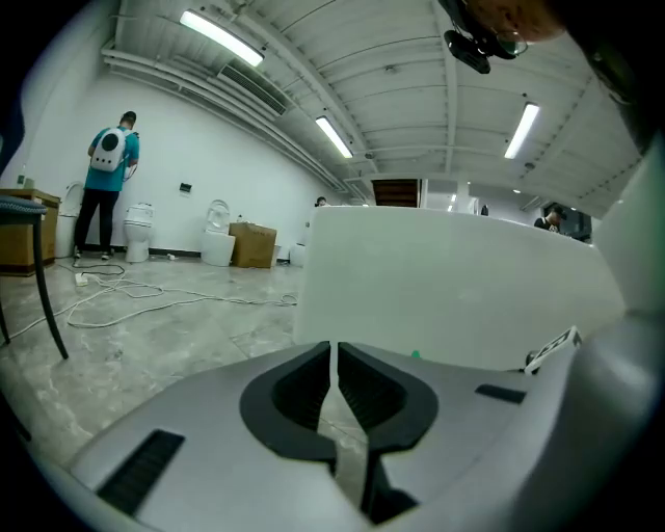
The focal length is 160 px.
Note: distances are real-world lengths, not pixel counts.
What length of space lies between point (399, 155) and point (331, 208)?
3.75 metres

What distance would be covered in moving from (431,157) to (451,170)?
613 mm

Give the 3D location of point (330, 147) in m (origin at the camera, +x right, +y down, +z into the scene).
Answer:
(-0.019, -2.788, 3.181)

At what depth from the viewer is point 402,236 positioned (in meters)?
0.42

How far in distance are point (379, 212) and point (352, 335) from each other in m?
0.40

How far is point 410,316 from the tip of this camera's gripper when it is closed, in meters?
0.36

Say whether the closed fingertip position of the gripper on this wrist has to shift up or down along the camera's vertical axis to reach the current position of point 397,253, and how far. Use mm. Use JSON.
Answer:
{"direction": "up", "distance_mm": 89}

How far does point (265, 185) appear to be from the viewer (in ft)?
9.78

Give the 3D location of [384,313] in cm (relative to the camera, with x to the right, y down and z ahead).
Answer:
(15.4, 13.9, 43.3)

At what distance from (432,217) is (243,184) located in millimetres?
3283

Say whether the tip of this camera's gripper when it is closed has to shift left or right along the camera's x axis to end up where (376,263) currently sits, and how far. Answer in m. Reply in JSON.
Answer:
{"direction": "right", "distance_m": 0.124}

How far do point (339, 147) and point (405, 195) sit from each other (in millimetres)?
2498

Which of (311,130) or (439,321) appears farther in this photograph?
(311,130)

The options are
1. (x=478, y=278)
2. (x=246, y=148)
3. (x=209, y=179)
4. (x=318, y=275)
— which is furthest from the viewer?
(x=246, y=148)

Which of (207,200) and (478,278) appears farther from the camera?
(207,200)

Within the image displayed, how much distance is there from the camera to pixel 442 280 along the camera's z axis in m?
0.36

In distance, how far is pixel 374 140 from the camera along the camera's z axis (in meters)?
2.75

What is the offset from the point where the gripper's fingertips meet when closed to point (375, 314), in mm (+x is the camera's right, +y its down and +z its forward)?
(122, 92, 337)

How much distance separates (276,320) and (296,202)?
11.762ft

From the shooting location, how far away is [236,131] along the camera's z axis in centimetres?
213.4

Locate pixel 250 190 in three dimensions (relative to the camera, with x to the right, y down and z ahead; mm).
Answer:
(-1603, -1488, 2750)

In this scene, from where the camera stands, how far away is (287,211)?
11.832 ft

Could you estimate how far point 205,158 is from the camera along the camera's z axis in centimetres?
188.1

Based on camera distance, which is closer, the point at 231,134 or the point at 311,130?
the point at 231,134

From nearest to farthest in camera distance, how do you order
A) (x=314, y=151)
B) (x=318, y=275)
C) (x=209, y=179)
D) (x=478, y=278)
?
(x=478, y=278) → (x=318, y=275) → (x=209, y=179) → (x=314, y=151)

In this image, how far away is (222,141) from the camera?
2.02 meters

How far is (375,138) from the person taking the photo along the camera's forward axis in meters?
2.68
